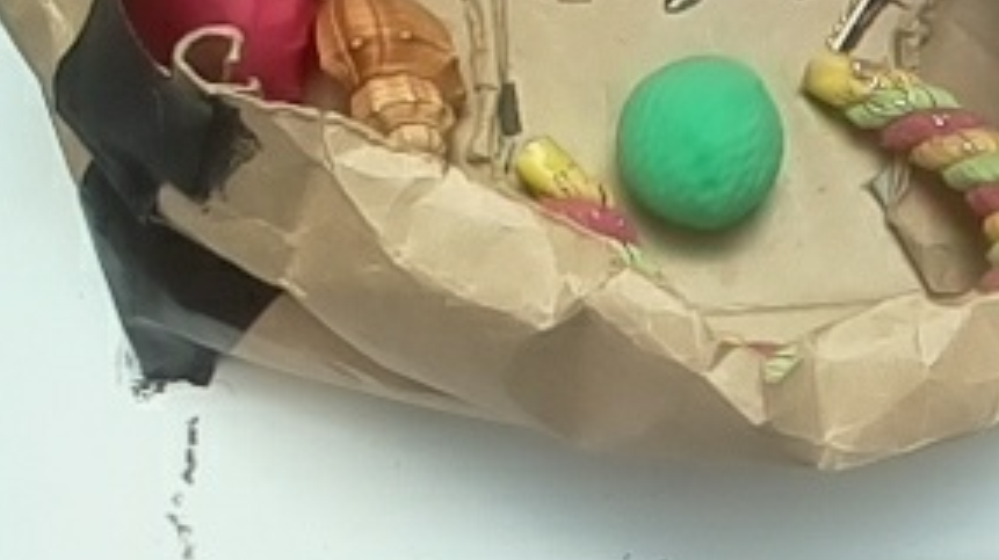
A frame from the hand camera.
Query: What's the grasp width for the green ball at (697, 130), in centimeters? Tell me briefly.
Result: The green ball at (697, 130) measures 4.1 cm across.
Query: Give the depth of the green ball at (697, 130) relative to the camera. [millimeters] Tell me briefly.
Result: The distance between the lens and the green ball at (697, 130) is 281 mm.
